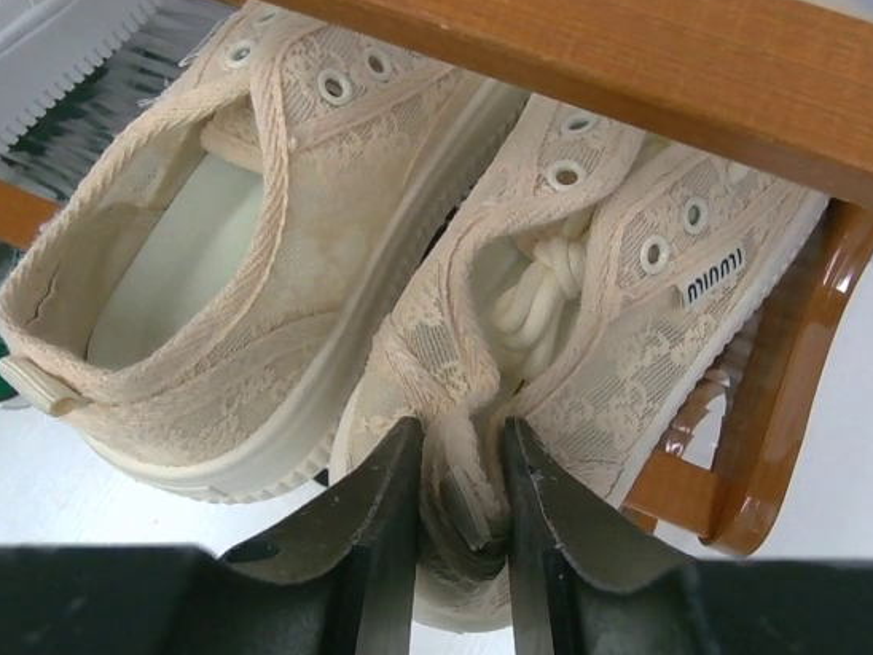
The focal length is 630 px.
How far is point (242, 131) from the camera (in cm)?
15.3
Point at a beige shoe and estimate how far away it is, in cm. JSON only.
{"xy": [612, 251], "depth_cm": 12.7}
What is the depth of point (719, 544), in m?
0.188
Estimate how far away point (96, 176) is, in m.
0.141
